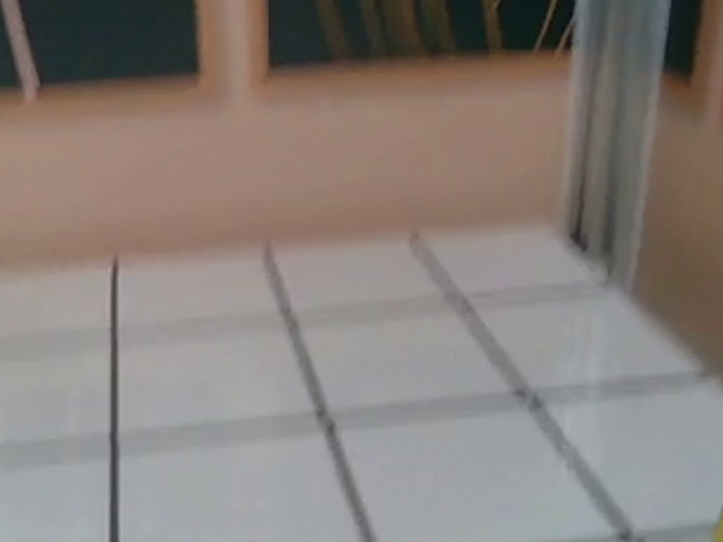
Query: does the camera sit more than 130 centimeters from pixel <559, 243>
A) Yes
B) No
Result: B
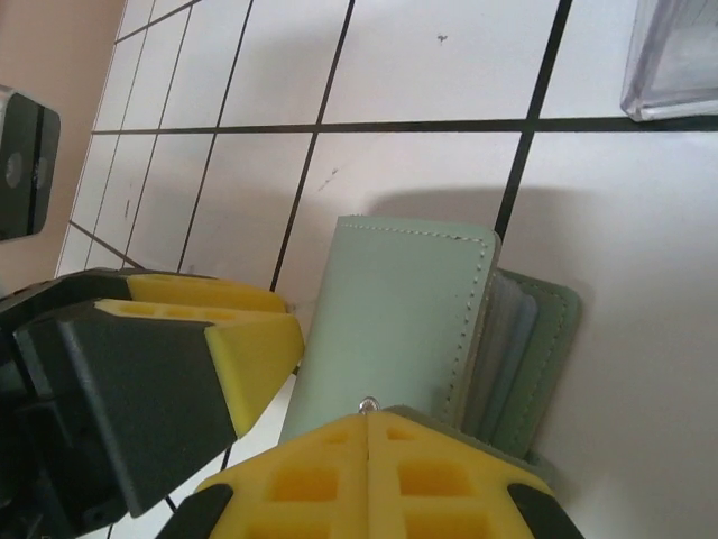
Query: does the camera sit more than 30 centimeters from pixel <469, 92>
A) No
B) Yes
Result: A
